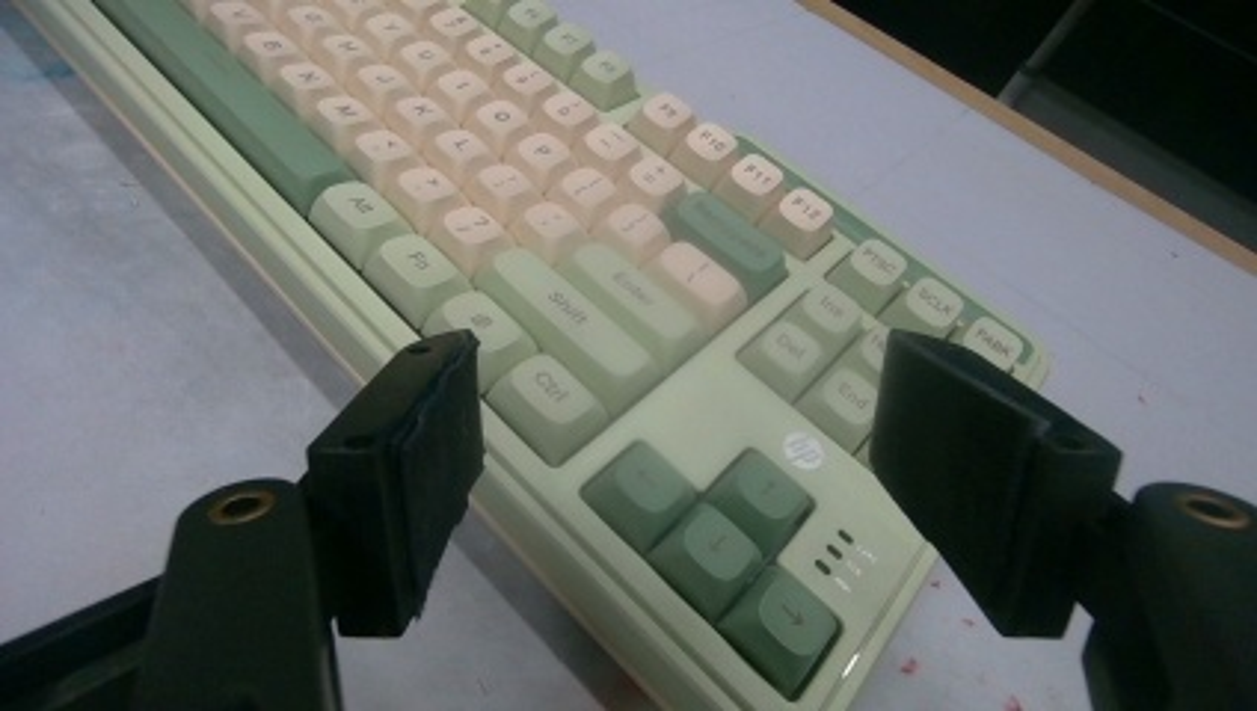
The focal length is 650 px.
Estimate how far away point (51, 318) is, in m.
0.15
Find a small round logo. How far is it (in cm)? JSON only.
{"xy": [801, 451], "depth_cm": 15.4}
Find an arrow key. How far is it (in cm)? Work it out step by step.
Location: (710, 549)
Edge pixels: (675, 527), (740, 592)
Apparent size = √((740 − 675)² + (592 − 527)²) = 92 px
Actual size ≈ 1.8 cm
Depth = focal length × actual size ÷ apparent size = 650 × 1.8 ÷ 92 = 12.7 cm
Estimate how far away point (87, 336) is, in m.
0.15
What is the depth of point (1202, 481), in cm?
22.6
